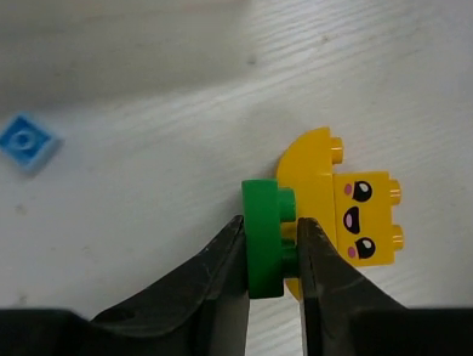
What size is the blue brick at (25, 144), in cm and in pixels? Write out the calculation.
Physical size ~ 1.5 cm
Opposite edges: (12, 160), (42, 126)
Size in pixels = sqrt((42 - 12)**2 + (160 - 126)**2) = 45 px
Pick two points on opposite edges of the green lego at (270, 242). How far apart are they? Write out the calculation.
Physical size ~ 3.1 cm
Opposite edges: (267, 180), (274, 296)
Size in pixels = sqrt((274 - 267)**2 + (296 - 180)**2) = 116 px
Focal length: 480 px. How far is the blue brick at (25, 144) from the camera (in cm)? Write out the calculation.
Distance from the camera = focal length * physical size / size in pixels = 480 * 1.5 / 45 = 16.0 cm
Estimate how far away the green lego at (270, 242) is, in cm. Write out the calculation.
Distance from the camera = focal length * physical size / size in pixels = 480 * 3.1 / 116 = 12.8 cm
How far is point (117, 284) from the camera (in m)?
0.18
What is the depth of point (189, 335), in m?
0.06
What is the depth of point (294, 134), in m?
0.20
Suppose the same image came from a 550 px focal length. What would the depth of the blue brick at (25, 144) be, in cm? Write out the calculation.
Distance from the camera = focal length * physical size / size in pixels = 550 * 1.5 / 45 = 18.3 cm
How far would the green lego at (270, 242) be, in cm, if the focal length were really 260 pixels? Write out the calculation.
Distance from the camera = focal length * physical size / size in pixels = 260 * 3.1 / 116 = 6.9 cm
